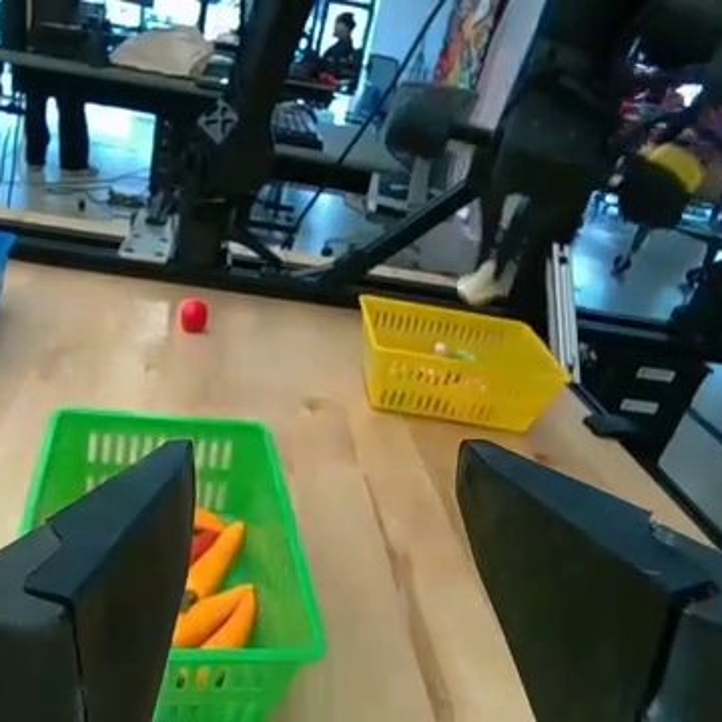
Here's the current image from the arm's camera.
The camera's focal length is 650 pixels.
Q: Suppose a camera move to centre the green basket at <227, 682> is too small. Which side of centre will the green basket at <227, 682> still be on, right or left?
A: left
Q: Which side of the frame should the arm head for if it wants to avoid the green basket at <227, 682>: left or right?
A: right
